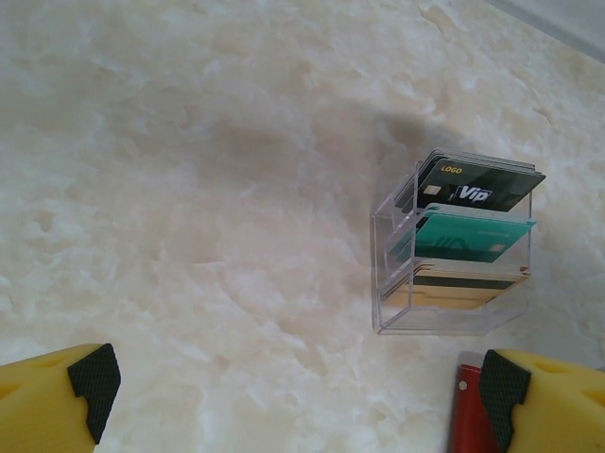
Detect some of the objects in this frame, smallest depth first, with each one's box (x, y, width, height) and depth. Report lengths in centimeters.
1. black vip card: [396, 156, 149, 56]; 25.7 cm
2. clear acrylic card holder: [371, 162, 160, 172]; 26.6 cm
3. red leather object: [450, 364, 49, 89]; 26.8 cm

